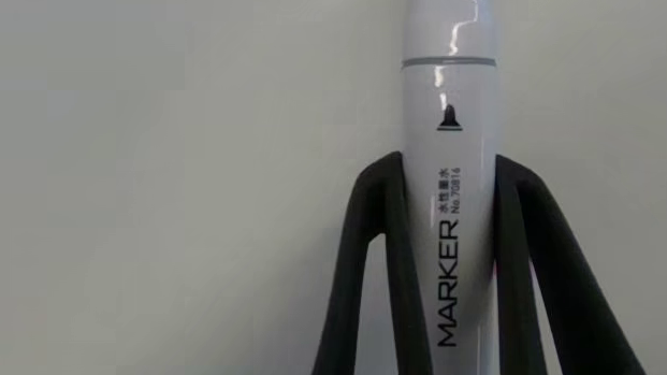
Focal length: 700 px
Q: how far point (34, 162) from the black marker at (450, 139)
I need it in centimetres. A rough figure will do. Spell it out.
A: Ten centimetres.
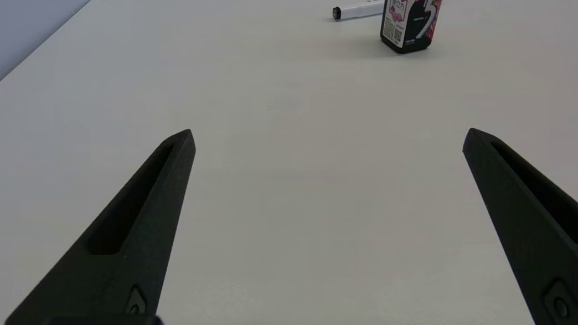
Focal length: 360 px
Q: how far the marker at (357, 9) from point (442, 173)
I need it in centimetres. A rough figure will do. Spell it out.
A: Twenty-six centimetres.
